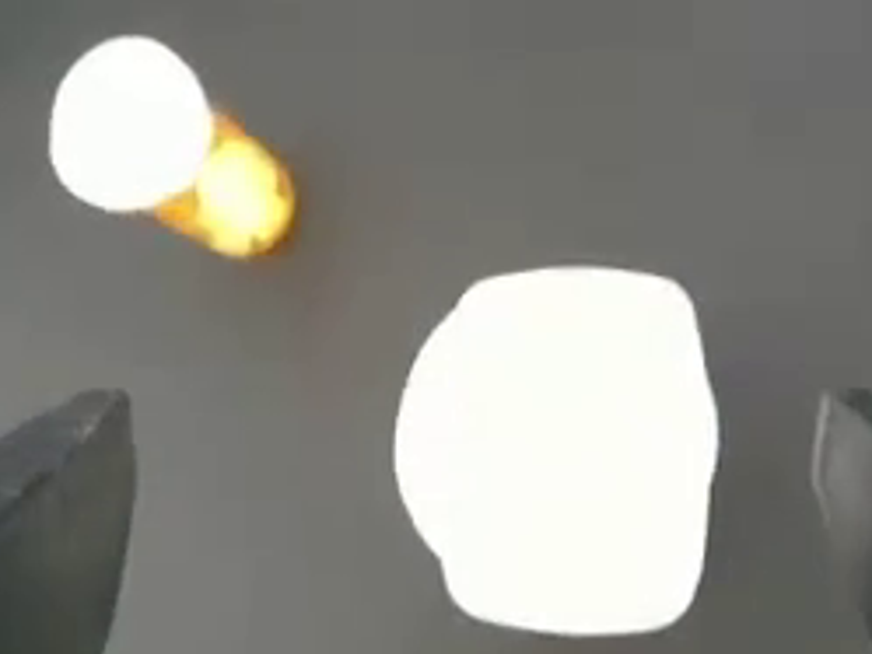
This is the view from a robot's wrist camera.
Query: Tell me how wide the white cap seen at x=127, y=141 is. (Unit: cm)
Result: 2.9 cm.
